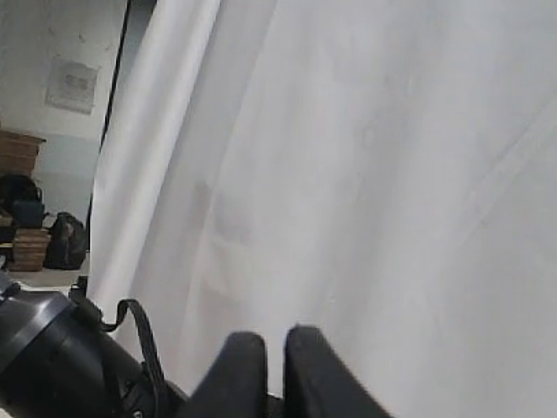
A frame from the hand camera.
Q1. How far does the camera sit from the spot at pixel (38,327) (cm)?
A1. 36.1 cm

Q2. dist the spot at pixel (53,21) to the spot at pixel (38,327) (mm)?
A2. 4515 mm

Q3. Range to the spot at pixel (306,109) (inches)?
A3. 33.7 in

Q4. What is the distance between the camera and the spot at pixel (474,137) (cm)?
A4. 74.0 cm

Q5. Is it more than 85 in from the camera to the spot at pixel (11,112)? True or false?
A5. true

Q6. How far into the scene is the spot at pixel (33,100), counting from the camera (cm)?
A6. 445.7 cm

